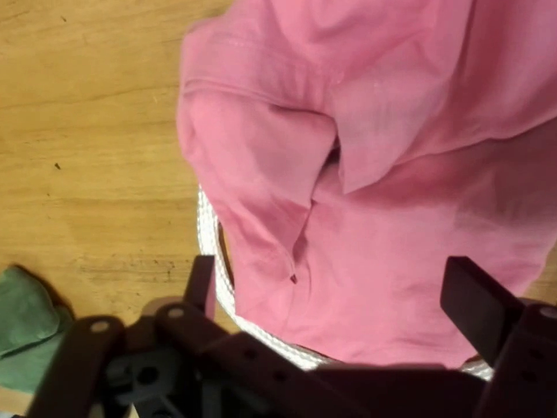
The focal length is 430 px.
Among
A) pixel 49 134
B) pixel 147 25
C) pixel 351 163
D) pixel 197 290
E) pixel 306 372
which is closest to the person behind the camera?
pixel 306 372

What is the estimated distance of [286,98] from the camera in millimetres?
167

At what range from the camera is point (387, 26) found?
15.4 cm

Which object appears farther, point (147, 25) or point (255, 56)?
point (147, 25)

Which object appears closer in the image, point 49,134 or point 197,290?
point 197,290

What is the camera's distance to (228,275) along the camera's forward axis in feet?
0.899

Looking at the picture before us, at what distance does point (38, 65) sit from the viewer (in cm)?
24.7

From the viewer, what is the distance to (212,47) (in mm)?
157

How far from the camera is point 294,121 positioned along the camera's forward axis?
0.171 metres

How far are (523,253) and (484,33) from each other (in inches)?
3.53

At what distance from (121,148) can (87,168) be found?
0.113 ft

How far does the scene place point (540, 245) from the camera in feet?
0.575

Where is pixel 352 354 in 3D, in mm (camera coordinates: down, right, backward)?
(91, 46, -271)

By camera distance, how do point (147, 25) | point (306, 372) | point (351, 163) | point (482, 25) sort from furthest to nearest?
point (147, 25)
point (351, 163)
point (482, 25)
point (306, 372)

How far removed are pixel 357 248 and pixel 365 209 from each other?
0.113ft

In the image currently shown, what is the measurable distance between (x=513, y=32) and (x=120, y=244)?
0.256 metres

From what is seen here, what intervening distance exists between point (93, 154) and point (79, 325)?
0.188 meters

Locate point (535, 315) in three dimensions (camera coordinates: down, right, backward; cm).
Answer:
(2.9, 6.9, -11.9)

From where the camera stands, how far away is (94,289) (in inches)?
12.90

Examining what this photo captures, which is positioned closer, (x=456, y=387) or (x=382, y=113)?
(x=456, y=387)

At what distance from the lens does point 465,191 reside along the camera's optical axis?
0.179 meters

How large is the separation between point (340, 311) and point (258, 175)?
10.7 cm

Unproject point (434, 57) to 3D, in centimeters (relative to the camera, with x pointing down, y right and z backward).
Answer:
(-5.0, 5.1, -14.4)
